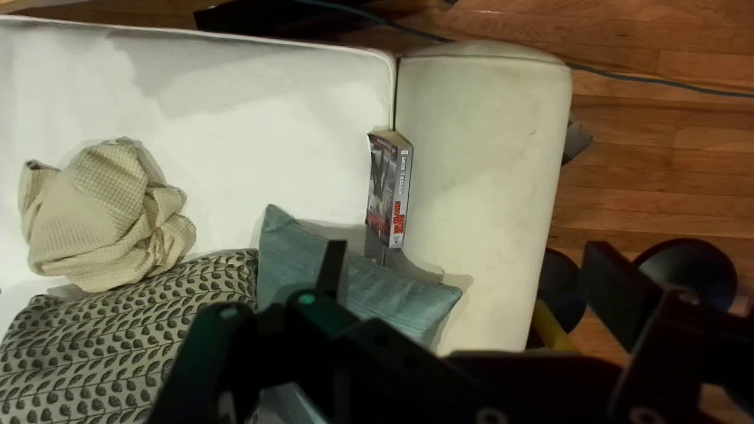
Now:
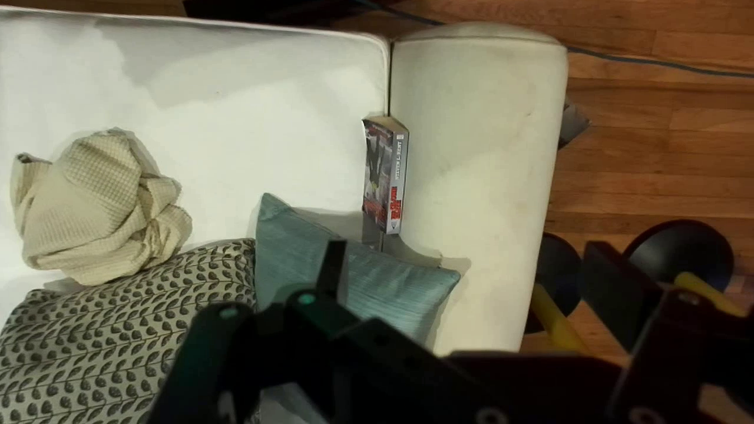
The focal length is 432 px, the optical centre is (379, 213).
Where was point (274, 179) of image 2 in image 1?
[279, 191]
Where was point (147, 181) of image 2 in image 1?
[153, 190]
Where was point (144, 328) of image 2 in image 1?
[145, 337]
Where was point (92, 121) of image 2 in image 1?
[100, 130]
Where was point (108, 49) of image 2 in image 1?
[119, 60]
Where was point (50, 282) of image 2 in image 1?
[54, 288]
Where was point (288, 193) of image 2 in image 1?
[293, 205]
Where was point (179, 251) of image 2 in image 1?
[182, 260]
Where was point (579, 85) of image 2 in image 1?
[583, 101]
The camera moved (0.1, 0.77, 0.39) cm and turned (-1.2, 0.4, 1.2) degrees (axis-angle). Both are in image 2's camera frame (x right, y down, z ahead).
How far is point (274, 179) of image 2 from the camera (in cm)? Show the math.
Same point in image 1: (279, 191)
Lens distortion: small
Corrected for the turn = (279, 191) rotated by (1.2, -0.4, -1.2) degrees = (275, 184)
Shift in y = 184 − 179 = 5 px, too small to triangulate
Depth ≈ 76.2 cm
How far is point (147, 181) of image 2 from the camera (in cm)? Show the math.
Same point in image 1: (153, 190)
Lens distortion: small
Corrected for the turn = (153, 190) rotated by (1.2, -0.4, -1.2) degrees = (148, 186)
Shift in y = 186 − 181 = 5 px, too small to triangulate
Depth ≈ 72.9 cm
